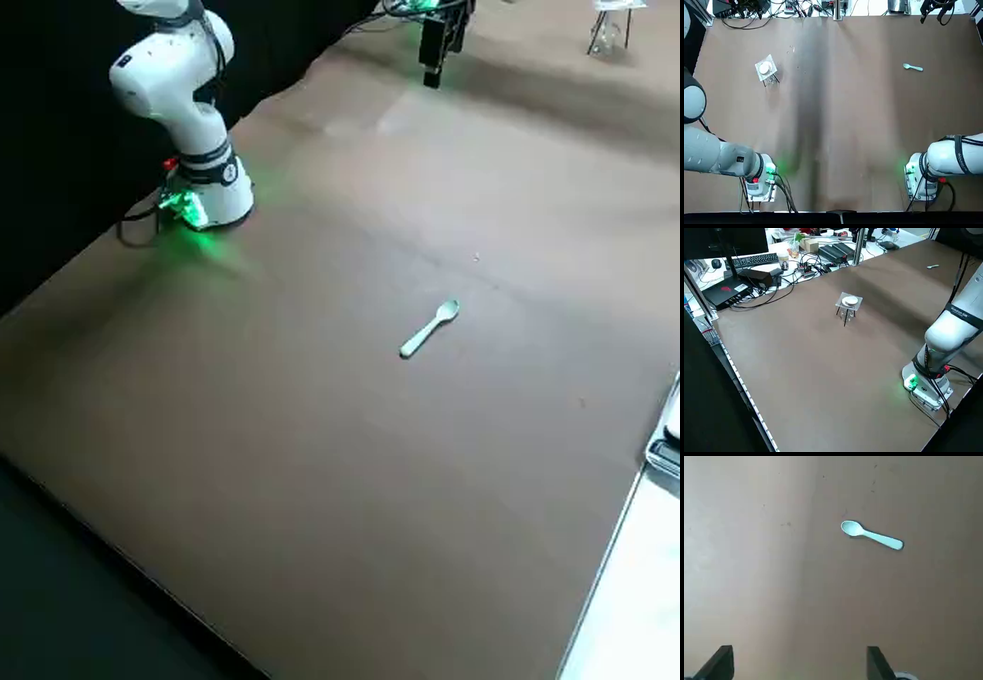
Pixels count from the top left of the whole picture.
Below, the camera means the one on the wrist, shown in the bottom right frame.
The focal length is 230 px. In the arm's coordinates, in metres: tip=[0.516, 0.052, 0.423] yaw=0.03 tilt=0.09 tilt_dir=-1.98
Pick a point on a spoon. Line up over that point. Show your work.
Spoon: pixel (872, 536)
Going straight down, the gripper lands at: (818, 558)
Offset right in the image ≈ 0.131 m
Offset up in the image ≈ 0.053 m
Image right, in the arm's axes = (cos(yaw), sin(yaw)) = (cos(0.03), sin(0.03)) = (1.000, 0.030)
Image up, in the arm's axes = (-sin(yaw), cos(yaw)) = (-0.030, 1.000)
Move = offset right · image right + offset up · image up = 0.131 · (1.000, 0.030) + 0.053 · (-0.030, 1.000) = (0.129, 0.057) m
Goal = tip + move = (0.516, 0.052) + (0.129, 0.057) = (0.645, 0.109) m
Distance to move = √(0.129² + 0.057²) = 0.141 m
Lined up before moving (within 0.02 m)? 0.141 ≥ 0.02, so no
